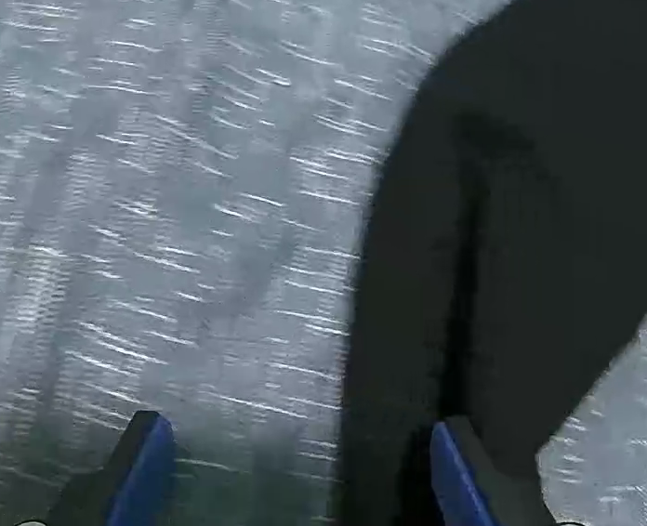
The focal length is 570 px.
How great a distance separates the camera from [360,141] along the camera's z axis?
17.0 cm

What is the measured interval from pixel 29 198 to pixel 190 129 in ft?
0.158

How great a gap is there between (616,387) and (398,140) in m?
0.112

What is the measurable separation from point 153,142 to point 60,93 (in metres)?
0.032

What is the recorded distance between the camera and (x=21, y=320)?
11.7 cm

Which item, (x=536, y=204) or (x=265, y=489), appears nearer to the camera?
(x=265, y=489)

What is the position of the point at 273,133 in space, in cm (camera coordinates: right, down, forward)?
(-1.4, -3.7, 16.1)

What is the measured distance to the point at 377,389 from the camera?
0.452 ft

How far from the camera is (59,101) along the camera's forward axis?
0.467 ft

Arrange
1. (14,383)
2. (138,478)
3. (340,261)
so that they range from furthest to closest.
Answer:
(340,261) → (14,383) → (138,478)

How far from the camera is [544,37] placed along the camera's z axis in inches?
7.96

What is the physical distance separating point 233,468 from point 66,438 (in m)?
0.038

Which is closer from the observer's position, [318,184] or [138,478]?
[138,478]

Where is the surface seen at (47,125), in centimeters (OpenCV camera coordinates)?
(-7.4, -3.7, 13.8)

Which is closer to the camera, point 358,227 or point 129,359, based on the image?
point 129,359

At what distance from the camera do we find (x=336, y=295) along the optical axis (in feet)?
0.486

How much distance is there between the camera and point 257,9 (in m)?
0.180

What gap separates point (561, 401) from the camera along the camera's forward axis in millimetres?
147

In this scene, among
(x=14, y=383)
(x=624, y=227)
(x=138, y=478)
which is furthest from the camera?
(x=624, y=227)

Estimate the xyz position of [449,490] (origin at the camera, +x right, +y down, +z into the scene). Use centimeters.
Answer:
(2.5, 4.4, 10.2)

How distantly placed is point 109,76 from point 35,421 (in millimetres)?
98

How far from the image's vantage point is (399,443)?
13.1cm

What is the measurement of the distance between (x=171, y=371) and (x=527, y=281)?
97mm
